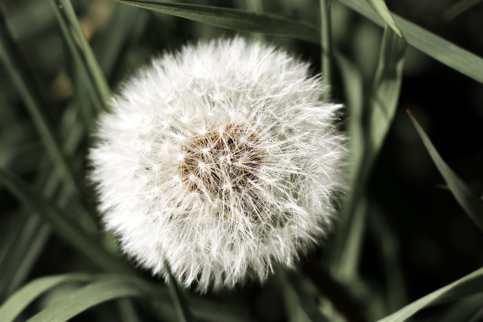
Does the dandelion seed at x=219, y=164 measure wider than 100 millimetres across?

no

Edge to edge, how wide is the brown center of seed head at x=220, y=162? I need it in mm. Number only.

14

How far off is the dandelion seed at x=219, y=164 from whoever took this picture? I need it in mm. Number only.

83

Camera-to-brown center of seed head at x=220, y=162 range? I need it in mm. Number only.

83

